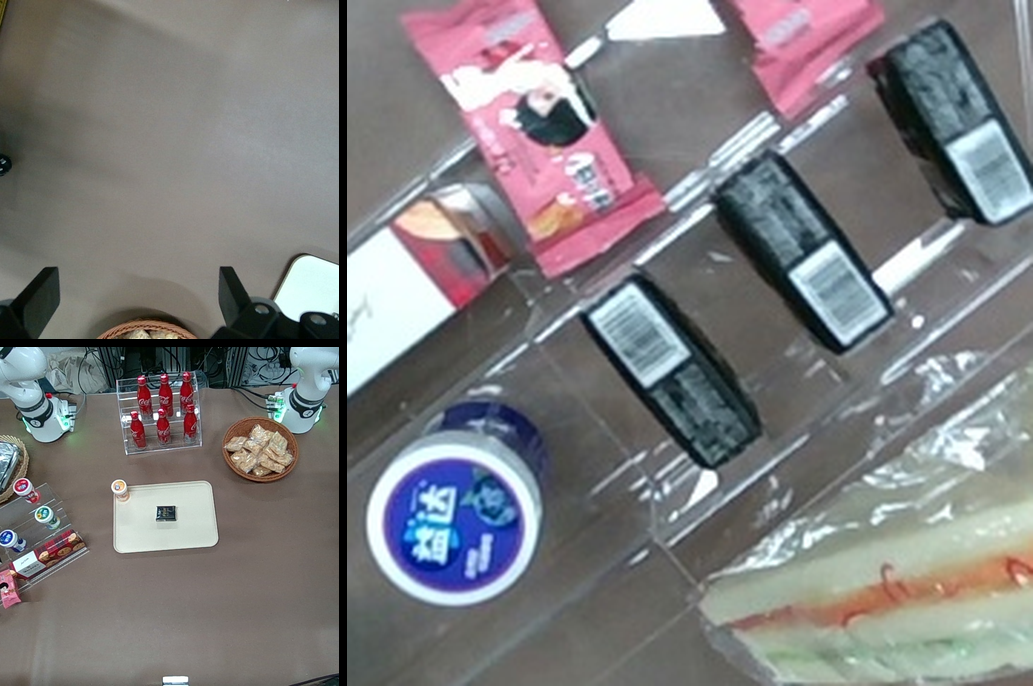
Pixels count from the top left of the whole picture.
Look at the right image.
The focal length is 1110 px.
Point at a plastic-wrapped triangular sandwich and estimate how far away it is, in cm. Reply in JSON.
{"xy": [945, 549], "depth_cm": 30.5}
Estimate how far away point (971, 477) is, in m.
0.319
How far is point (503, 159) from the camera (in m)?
0.446
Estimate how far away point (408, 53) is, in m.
0.502
